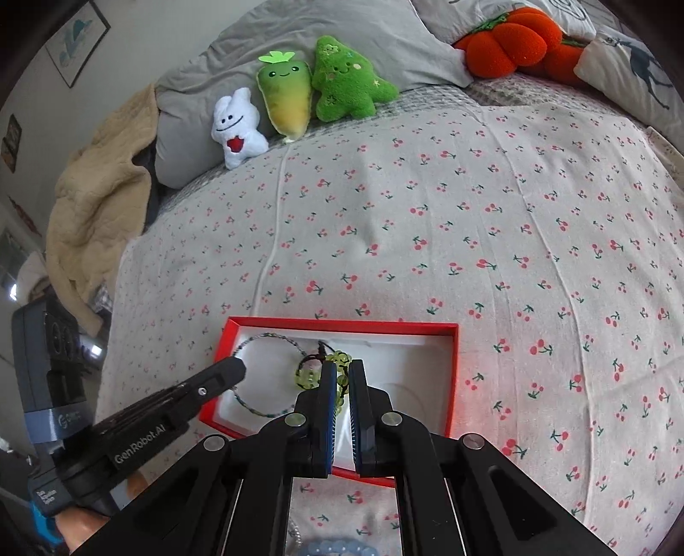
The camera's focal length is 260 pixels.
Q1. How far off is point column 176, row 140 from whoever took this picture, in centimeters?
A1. 51 cm

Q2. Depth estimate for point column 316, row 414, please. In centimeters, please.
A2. 8 cm

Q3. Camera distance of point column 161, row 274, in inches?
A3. 17 in

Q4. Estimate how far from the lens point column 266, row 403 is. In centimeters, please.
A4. 18 cm

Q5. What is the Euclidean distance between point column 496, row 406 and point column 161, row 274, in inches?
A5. 22 in

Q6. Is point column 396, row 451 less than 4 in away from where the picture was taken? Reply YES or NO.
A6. YES

